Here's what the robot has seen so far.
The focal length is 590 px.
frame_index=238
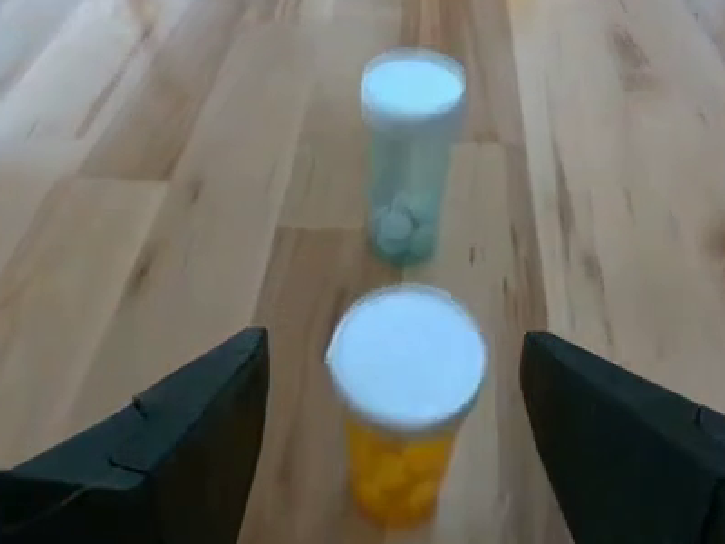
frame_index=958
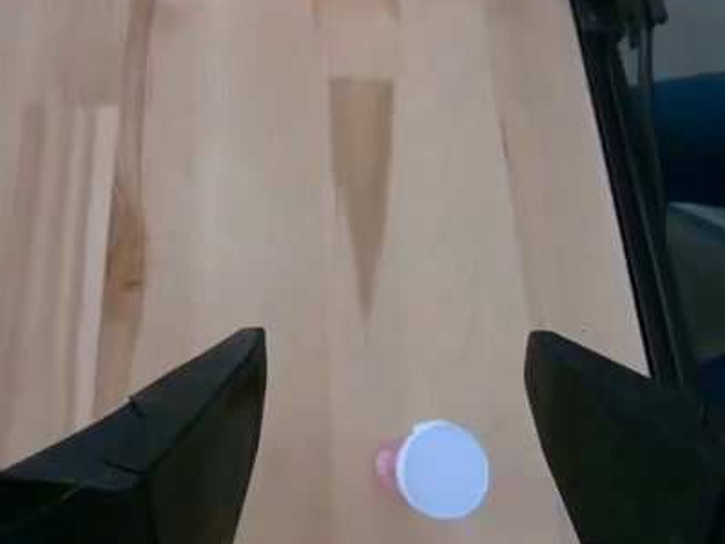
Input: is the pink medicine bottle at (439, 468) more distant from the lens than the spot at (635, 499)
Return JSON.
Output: {"value": true}
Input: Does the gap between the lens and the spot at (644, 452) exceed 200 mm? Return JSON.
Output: {"value": false}
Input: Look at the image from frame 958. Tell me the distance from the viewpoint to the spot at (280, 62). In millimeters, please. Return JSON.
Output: {"value_mm": 280}
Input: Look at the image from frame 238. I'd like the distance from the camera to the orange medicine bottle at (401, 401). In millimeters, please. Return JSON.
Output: {"value_mm": 97}
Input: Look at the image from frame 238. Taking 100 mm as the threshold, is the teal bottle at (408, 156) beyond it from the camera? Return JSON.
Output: {"value": true}
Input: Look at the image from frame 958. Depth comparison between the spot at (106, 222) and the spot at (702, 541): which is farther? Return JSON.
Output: {"value": "spot at (106, 222)"}
